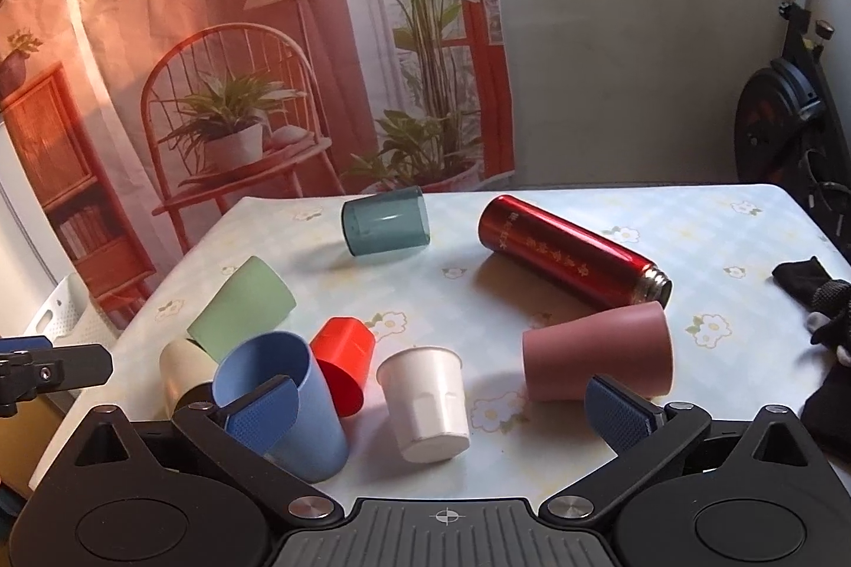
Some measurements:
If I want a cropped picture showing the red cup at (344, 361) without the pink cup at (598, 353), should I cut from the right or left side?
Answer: Right.
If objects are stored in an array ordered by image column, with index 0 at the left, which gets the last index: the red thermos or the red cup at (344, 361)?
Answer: The red thermos.
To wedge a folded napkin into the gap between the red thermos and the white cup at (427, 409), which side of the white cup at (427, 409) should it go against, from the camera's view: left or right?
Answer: Right.
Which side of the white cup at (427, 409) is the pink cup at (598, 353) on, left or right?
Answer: Right.
